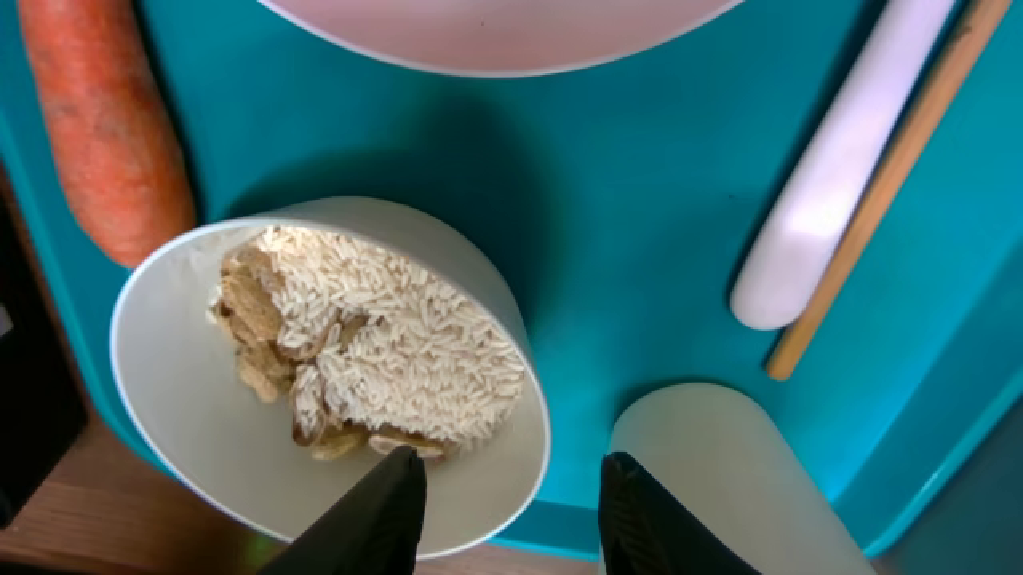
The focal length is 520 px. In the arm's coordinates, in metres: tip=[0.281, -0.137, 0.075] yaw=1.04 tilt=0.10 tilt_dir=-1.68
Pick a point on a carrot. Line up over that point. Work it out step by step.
Carrot: pixel (119, 160)
Where the gripper would land: (529, 309)
Offset right in the picture: about -0.108 m
Offset up in the picture: about 0.040 m
Picture right, in the arm's axes = (cos(yaw), sin(yaw)) = (cos(1.04), sin(1.04)) = (0.506, 0.862)
Picture up, in the arm's axes = (-sin(yaw), cos(yaw)) = (-0.862, 0.506)
Move = offset right * picture right + offset up * picture up = -0.108 * (0.506, 0.862) + 0.040 * (-0.862, 0.506) = (-0.089, -0.073) m
New position = tip + move = (0.281, -0.137) + (-0.089, -0.073) = (0.192, -0.210) m
Length of the move = sqrt((-0.089)^2 + (-0.073)^2) = 0.115 m
Already lined up (within 0.02 m)? 0.115 >= 0.02, so no
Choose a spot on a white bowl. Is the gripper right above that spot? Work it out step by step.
White bowl: pixel (218, 433)
Where the gripper would land: (529, 309)
Offset right in the picture: about -0.098 m
Offset up in the picture: about -0.045 m
Picture right, in the arm's axes = (cos(yaw), sin(yaw)) = (cos(1.04), sin(1.04)) = (0.506, 0.862)
Picture up, in the arm's axes = (-sin(yaw), cos(yaw)) = (-0.862, 0.506)
Move = offset right * picture right + offset up * picture up = -0.098 * (0.506, 0.862) + (-0.045) * (-0.862, 0.506) = (-0.011, -0.107) m
New position = tip + move = (0.281, -0.137) + (-0.011, -0.107) = (0.270, -0.244) m
Length of the move = sqrt((-0.011)^2 + (-0.107)^2) = 0.108 m
Lined up (within 0.02 m)? 0.108 >= 0.02, so no
